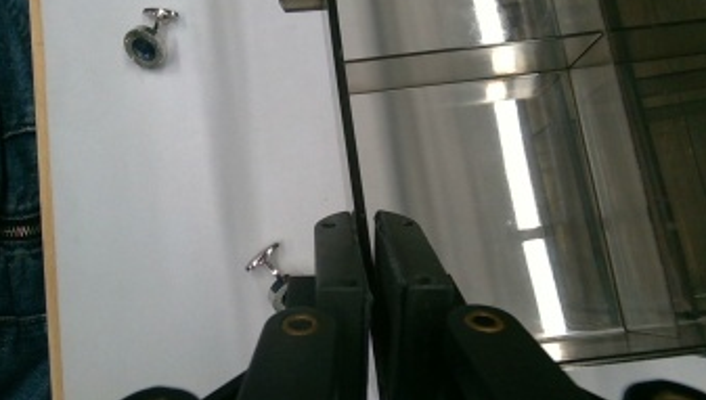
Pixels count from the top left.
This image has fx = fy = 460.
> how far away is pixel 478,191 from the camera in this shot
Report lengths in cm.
Roughly 20.2 cm.
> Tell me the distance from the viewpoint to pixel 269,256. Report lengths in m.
Roughly 0.194 m.
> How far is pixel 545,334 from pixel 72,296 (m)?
0.203 m
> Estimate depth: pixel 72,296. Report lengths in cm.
Roughly 18.9 cm from the viewpoint.
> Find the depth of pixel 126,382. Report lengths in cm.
18.4 cm, roughly.
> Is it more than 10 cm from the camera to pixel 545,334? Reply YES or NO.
YES
